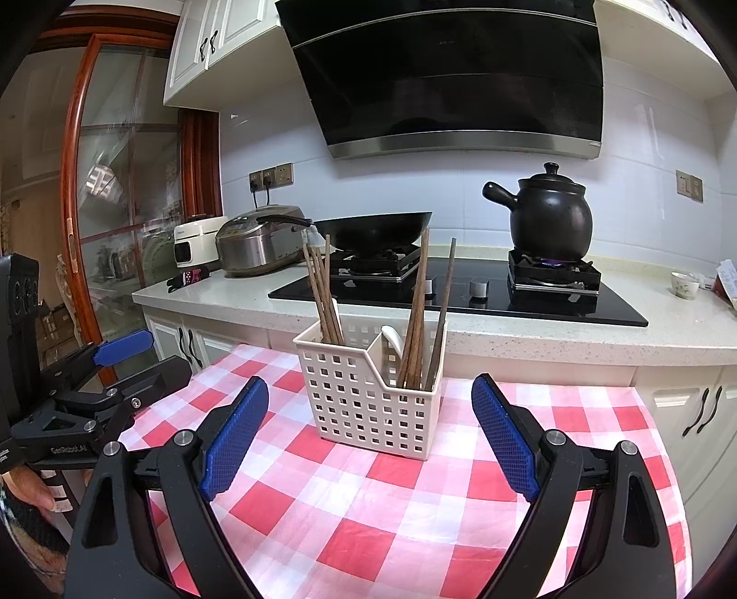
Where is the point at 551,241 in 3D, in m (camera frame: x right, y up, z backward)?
(0.380, 0.133, -0.500)

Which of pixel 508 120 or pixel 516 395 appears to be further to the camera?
pixel 508 120

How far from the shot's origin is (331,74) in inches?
25.31

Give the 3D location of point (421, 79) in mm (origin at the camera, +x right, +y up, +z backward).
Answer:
(143, 628, -600)

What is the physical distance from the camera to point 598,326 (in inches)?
14.12

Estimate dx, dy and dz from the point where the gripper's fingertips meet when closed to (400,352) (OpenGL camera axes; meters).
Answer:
(0.032, -0.016, -0.181)

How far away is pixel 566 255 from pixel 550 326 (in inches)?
8.95

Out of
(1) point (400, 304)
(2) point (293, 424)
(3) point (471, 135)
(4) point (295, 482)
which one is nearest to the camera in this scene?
(4) point (295, 482)

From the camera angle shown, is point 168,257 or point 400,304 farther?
point 168,257

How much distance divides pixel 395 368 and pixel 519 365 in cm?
20.6

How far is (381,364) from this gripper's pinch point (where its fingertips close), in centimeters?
18.5

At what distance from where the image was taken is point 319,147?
0.986m

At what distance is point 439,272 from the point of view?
2.309 ft

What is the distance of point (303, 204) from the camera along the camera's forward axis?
1098 mm

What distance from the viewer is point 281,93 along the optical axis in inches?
37.55

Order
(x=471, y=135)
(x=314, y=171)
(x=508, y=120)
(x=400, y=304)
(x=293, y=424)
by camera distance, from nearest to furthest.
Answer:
(x=293, y=424) → (x=400, y=304) → (x=508, y=120) → (x=471, y=135) → (x=314, y=171)

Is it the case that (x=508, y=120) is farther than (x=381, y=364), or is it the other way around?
(x=508, y=120)

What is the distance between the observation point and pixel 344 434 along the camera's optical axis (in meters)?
0.315

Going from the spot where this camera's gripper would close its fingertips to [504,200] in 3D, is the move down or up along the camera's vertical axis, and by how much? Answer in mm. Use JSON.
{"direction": "up", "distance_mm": 267}

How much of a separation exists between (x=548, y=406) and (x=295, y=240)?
0.877 meters

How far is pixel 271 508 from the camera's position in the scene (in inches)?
9.00

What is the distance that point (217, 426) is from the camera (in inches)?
3.09

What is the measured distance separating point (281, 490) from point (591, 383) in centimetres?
47.7

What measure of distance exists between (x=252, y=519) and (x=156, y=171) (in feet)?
4.898

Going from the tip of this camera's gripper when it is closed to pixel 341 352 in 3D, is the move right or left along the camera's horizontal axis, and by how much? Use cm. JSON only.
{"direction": "left", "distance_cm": 2.9}

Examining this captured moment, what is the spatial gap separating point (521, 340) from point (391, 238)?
1.258ft

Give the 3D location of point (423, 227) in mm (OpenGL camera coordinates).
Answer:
(127, 185, -656)
